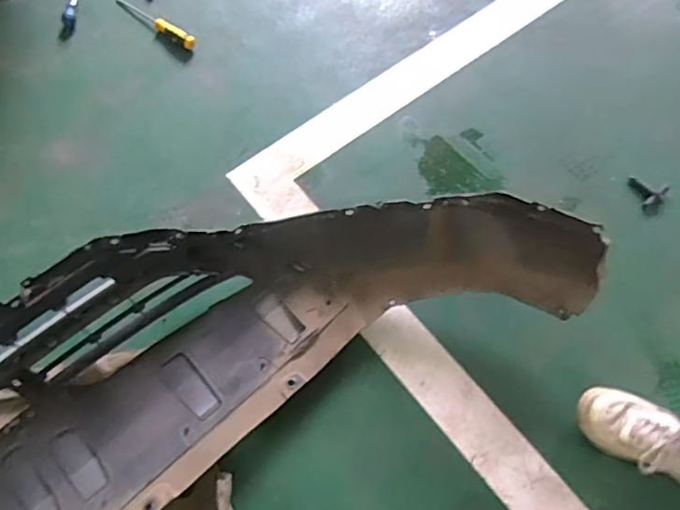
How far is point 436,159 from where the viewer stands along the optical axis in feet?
3.943

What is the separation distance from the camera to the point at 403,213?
0.990m

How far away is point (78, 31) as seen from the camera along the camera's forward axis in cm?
134.0

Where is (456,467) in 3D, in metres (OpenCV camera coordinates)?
(0.202, 0.368, 0.949)

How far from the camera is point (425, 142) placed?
4.028ft

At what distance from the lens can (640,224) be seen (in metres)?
1.169

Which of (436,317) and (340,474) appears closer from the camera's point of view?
(340,474)

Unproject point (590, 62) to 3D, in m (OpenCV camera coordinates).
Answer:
(0.597, -0.459, 1.346)

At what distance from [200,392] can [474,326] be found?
52.5 cm

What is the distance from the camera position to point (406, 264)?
3.338ft

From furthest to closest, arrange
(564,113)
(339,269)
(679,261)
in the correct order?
1. (564,113)
2. (679,261)
3. (339,269)

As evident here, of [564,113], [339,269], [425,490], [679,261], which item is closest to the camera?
[425,490]

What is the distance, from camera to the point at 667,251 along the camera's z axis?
1.151m

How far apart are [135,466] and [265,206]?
0.555 meters

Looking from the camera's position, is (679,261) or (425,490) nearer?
(425,490)

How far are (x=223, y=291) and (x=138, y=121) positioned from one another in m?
0.489

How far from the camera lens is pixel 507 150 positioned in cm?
122.7

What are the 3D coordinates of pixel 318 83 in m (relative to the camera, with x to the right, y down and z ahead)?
(-0.052, -0.409, 1.320)

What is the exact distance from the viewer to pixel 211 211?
115.5cm

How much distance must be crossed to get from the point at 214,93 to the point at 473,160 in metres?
0.615

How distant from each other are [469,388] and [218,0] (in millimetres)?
1114

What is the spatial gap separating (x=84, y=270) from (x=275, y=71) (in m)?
0.686
